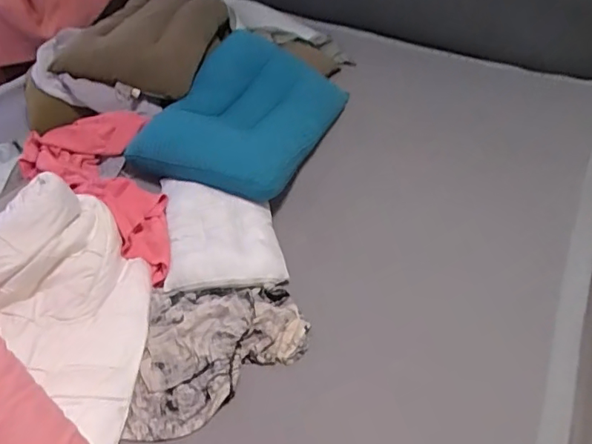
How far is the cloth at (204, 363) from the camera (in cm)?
99.9
